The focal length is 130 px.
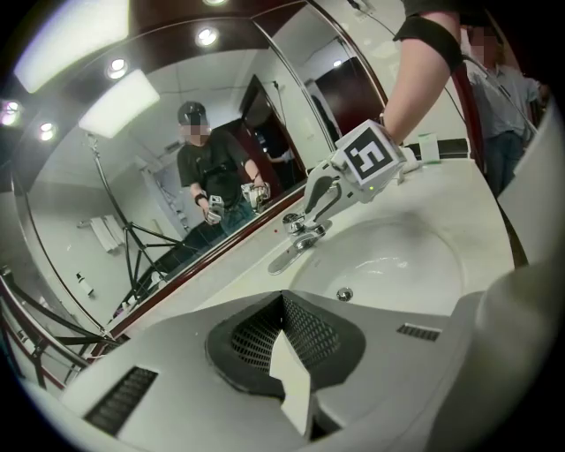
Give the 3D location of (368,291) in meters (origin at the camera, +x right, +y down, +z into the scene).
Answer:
(0.266, 0.206, 0.336)

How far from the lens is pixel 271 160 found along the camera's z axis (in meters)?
1.85

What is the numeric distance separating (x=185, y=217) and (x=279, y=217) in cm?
205.7

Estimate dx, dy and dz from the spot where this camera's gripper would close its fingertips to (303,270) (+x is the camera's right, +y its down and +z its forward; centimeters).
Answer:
(5.4, 7.4, 24.1)

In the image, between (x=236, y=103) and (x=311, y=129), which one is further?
(x=236, y=103)

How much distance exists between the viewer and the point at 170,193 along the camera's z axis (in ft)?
5.57

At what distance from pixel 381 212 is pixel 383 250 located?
0.12 metres

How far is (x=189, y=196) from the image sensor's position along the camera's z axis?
1866mm

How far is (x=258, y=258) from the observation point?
1.487ft

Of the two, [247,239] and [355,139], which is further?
[247,239]

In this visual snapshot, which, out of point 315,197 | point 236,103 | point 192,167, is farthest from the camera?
point 236,103

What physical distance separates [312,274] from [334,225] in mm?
181

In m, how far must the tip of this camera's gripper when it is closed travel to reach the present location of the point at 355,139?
0.19

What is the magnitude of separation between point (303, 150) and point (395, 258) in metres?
1.11

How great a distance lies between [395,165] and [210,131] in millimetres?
1155

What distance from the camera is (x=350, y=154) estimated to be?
6.28 inches

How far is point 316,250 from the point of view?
37.9cm

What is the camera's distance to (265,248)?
1.512ft

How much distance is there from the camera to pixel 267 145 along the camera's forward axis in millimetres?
1763

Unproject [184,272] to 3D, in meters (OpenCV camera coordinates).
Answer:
(-0.295, 0.149, 0.347)

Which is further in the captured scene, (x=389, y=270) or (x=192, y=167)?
(x=192, y=167)

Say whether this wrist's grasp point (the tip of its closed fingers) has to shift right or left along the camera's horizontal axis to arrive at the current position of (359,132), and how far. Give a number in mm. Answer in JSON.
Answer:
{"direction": "right", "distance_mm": 92}

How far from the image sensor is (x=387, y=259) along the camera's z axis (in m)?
0.34

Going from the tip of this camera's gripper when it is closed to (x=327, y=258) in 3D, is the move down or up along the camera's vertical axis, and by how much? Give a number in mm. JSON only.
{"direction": "down", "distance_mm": 53}

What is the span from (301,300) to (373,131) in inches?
7.68

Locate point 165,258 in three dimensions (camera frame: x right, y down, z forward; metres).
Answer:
(-1.465, 0.437, 1.361)

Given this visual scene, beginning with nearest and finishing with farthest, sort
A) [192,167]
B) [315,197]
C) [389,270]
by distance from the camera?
1. [315,197]
2. [389,270]
3. [192,167]
